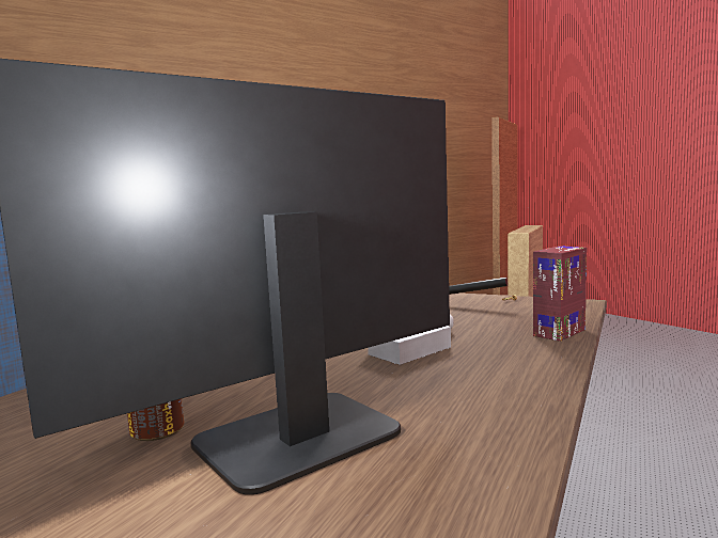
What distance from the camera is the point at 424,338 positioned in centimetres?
97.4

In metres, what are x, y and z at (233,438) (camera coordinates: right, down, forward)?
(-0.152, 0.206, 0.680)

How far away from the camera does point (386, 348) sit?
0.962m

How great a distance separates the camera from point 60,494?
1.958 feet

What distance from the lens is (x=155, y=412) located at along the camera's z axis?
0.702 m

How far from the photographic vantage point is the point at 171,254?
57.3 cm

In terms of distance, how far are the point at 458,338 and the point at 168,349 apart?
634mm

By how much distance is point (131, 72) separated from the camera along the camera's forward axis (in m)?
0.535

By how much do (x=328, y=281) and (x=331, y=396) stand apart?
0.197 m

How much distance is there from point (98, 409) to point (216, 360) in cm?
12.0

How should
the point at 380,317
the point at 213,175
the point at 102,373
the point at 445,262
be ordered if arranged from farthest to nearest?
1. the point at 445,262
2. the point at 380,317
3. the point at 213,175
4. the point at 102,373

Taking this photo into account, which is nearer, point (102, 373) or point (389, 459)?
point (102, 373)

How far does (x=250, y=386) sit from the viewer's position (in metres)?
0.878

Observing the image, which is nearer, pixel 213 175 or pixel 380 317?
pixel 213 175

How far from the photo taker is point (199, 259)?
1.937 ft

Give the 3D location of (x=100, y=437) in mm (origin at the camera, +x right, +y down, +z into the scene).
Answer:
(-331, 217, 730)

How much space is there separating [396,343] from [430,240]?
231 millimetres

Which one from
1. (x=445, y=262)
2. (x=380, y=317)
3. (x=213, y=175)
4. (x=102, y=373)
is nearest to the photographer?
(x=102, y=373)

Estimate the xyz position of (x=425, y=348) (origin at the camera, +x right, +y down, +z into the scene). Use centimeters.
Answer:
(12.0, 14.3, 97.8)

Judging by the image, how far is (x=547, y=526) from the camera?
0.483 m

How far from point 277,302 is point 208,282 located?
0.254 ft

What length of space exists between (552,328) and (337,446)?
56.4cm

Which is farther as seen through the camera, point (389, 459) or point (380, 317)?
point (380, 317)
